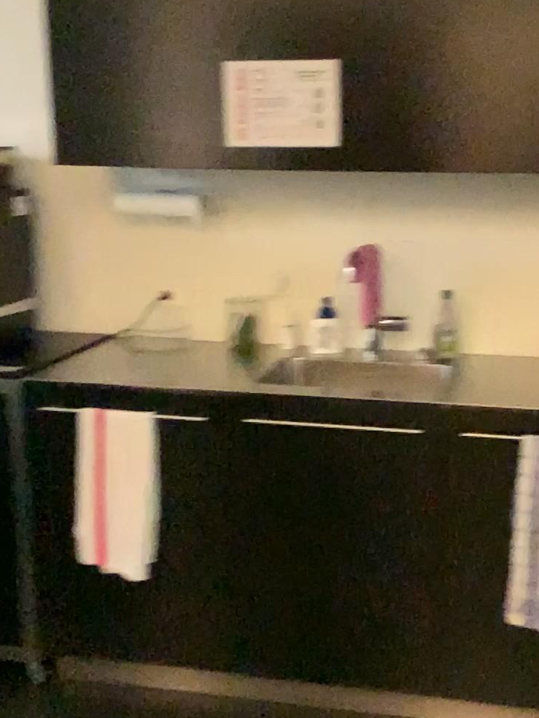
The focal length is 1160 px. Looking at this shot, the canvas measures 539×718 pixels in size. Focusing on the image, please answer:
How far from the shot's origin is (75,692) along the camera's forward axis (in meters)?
3.21

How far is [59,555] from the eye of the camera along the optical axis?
10.4ft

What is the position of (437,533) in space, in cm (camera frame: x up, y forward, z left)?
(-44, 286, -42)

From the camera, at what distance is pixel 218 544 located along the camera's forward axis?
9.92 ft

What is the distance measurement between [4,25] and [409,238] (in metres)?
1.36

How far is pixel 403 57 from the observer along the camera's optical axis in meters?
2.90

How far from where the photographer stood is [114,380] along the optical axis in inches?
125

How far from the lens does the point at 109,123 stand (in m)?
3.12

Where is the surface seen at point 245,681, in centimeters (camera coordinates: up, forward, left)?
(-87, 311, 6)

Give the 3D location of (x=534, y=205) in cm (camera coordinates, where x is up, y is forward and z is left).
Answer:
(43, 324, -75)

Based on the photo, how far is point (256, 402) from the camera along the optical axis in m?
2.94

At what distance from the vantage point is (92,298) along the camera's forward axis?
3638 millimetres

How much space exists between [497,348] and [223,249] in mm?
862

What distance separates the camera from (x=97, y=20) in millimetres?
3101
